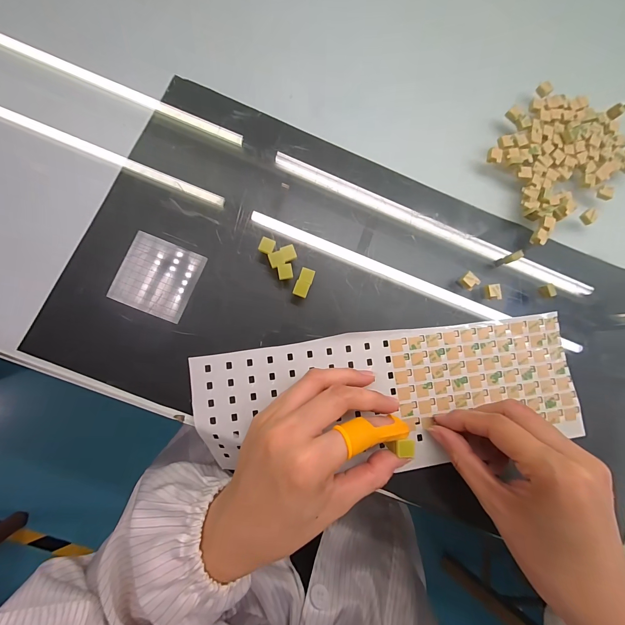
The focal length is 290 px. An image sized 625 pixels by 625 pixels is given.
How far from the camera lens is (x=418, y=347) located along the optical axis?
0.733 ft

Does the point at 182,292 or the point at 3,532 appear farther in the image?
the point at 182,292

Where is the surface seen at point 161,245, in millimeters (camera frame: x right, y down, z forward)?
(-1287, -573, 2479)

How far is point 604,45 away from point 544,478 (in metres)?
0.830

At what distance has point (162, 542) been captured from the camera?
18.5 cm

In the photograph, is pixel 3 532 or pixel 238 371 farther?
pixel 3 532

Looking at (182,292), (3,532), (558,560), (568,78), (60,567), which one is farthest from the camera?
(182,292)

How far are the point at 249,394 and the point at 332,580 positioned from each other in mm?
246

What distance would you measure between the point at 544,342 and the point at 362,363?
0.500ft

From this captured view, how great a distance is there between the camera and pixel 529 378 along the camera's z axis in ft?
0.759

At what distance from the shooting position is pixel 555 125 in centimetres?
25.6

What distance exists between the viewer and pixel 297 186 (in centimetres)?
96.9

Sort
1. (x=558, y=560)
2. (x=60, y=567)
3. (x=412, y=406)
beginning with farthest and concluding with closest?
(x=60, y=567)
(x=412, y=406)
(x=558, y=560)

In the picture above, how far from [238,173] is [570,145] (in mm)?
906

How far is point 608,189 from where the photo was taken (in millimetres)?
253

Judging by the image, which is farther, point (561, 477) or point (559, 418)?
point (559, 418)

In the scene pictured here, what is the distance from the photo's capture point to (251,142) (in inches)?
36.08

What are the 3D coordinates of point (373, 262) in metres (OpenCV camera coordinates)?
(0.181, -0.147, 0.857)

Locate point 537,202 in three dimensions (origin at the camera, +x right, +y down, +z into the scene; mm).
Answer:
(189, -93, 245)

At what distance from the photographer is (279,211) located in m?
1.019

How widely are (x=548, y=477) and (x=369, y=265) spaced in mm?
720

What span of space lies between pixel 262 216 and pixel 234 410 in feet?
2.525

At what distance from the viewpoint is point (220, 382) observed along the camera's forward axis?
0.205 meters
